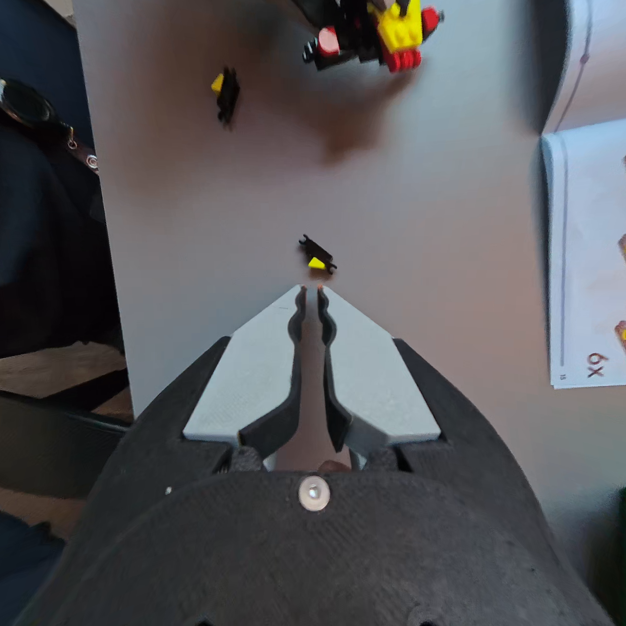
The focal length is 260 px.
The surface at x=346, y=14 — depth? No need to be exact.
Answer: 4 inches.
Is the surface at x=149, y=595 or is the surface at x=546, y=197 the farther one from the camera?
Answer: The surface at x=546, y=197.
How far does the surface at x=314, y=344 lie from the point of view of this shot? No need to be exact.
Answer: 6 inches.
